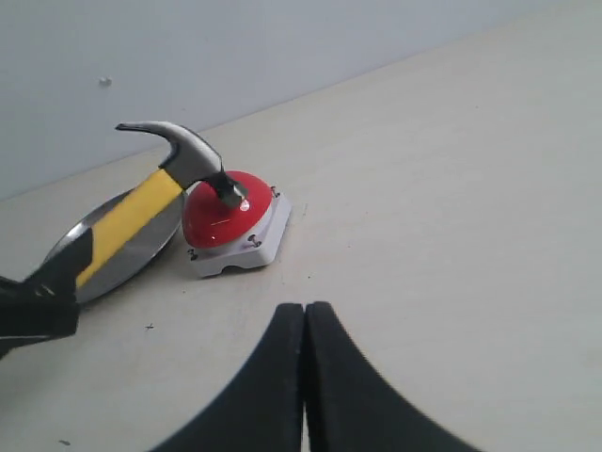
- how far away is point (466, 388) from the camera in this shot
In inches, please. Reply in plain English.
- Looks like 10.4 inches.
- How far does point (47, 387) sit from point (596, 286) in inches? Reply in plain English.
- About 17.6 inches apart.
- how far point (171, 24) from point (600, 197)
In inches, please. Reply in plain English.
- Around 22.5 inches.
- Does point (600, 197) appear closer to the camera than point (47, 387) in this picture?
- Yes.
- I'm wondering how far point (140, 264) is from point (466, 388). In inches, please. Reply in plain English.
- Just about 14.8 inches.
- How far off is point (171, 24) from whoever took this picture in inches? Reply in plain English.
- 25.9 inches or so.
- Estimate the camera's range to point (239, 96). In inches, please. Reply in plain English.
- I'd estimate 28.3 inches.
